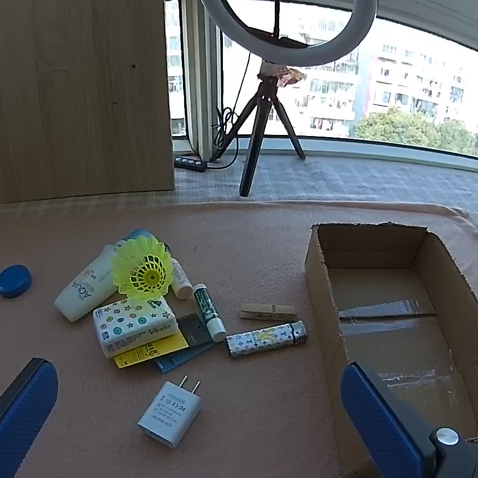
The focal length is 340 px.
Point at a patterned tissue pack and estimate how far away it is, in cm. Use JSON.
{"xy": [134, 324], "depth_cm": 29.0}
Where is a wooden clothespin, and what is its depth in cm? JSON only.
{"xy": [267, 310], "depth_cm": 32.3}
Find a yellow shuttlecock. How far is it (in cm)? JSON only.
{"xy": [143, 269], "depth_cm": 32.1}
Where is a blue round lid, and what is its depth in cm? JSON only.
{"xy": [13, 280], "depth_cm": 36.4}
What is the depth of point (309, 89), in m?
0.555
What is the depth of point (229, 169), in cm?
56.1
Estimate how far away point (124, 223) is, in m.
0.456
